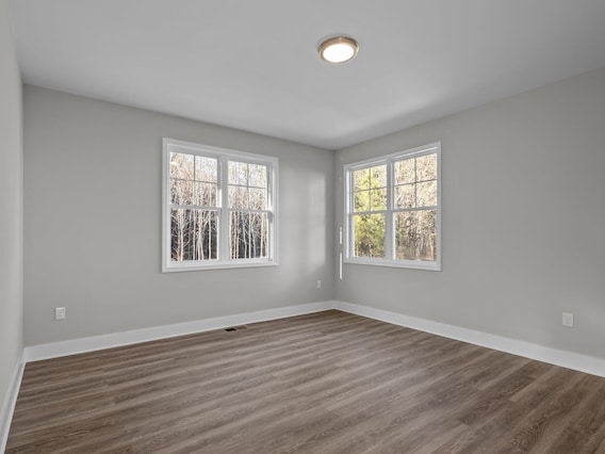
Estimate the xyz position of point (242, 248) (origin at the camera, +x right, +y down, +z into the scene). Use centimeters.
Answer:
(-87, 31, 479)

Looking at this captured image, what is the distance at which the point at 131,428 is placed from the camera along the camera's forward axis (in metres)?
2.08

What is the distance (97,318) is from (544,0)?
4.68 metres

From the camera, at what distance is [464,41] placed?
2649mm

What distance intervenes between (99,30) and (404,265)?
4177mm

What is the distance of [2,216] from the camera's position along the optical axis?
1.99 m

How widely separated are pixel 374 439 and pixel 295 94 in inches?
124

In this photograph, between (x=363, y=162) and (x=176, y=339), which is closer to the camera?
(x=176, y=339)

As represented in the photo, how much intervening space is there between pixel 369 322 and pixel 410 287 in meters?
0.77

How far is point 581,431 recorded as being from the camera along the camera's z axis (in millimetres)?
2192

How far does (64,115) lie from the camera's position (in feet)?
11.1

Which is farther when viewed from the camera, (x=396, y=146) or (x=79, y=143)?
(x=396, y=146)

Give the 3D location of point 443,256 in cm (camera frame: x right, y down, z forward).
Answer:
(176, 37, 426)

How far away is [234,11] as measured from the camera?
226 cm

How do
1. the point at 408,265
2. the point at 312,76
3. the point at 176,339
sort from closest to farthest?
the point at 312,76 → the point at 176,339 → the point at 408,265

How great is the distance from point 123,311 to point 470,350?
3846mm

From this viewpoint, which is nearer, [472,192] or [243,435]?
[243,435]

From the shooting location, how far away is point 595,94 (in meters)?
3.15

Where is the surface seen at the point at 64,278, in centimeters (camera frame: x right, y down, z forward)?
(-245, 53, 335)

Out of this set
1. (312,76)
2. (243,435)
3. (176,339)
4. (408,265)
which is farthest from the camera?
(408,265)

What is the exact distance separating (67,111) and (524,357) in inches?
210

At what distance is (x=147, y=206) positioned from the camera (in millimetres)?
3892

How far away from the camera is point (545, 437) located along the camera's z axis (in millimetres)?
2113
